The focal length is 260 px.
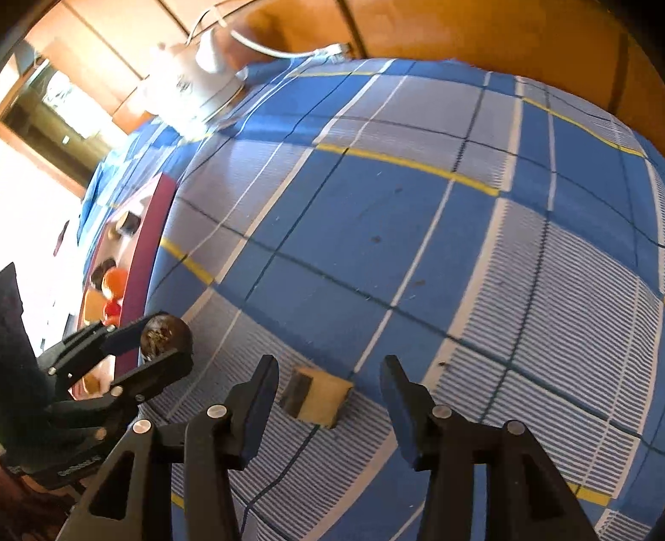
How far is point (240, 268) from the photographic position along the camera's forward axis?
0.651 feet

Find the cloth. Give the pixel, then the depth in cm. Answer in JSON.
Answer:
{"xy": [420, 232], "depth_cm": 16.3}

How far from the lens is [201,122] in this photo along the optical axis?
13.64 inches

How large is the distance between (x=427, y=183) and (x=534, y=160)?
0.100 m

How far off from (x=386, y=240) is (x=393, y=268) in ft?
0.068

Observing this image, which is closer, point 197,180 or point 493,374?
point 493,374

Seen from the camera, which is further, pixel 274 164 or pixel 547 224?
pixel 274 164

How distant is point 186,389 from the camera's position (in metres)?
0.158

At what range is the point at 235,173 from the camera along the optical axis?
254mm

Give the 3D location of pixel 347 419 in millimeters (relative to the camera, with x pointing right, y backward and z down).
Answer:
(8, -129, 82)

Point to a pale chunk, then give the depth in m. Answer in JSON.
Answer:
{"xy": [317, 396], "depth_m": 0.115}

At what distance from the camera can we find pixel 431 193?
171 mm

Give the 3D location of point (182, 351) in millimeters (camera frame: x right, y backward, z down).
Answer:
(-86, -127, 45)

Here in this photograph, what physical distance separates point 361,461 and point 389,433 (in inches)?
0.89

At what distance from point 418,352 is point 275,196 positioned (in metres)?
0.169

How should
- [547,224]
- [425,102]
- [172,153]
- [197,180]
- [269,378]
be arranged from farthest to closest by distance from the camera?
[172,153] > [197,180] > [425,102] > [547,224] > [269,378]

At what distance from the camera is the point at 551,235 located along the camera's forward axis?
0.129m

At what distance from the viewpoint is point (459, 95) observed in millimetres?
204

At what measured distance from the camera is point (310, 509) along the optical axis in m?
0.105
